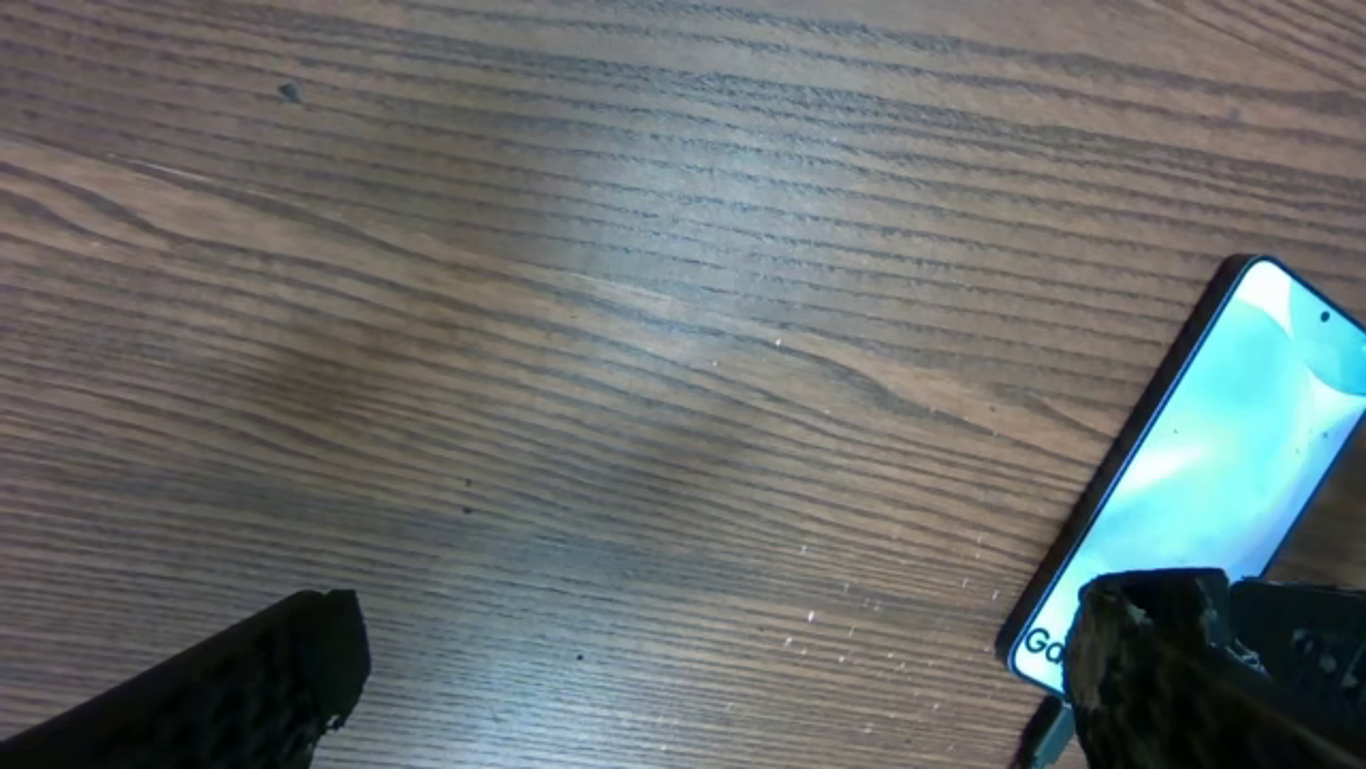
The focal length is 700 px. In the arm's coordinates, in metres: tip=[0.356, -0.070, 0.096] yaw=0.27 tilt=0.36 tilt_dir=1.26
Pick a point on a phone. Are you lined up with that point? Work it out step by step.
Phone: at (1213, 471)
Spot straight below the gripper: (606, 448)
Gap right in the picture ≈ 0.200 m
Gap up in the picture ≈ -0.014 m
Picture right, in the arm's axes = (cos(yaw), sin(yaw)) = (cos(0.27), sin(0.27)) = (0.964, 0.267)
Picture up, in the arm's axes = (-sin(yaw), cos(yaw)) = (-0.267, 0.964)
Move = gap right * picture right + gap up * picture up = 0.200 * (0.964, 0.267) + (-0.014) * (-0.267, 0.964) = (0.197, 0.040) m
New position = tip + move = (0.356, -0.070) + (0.197, 0.040) = (0.553, -0.030) m
Distance to move = sqrt(0.197^2 + 0.040^2) = 0.201 m
Lined up (within 0.02 m)? 0.201 >= 0.02, so no
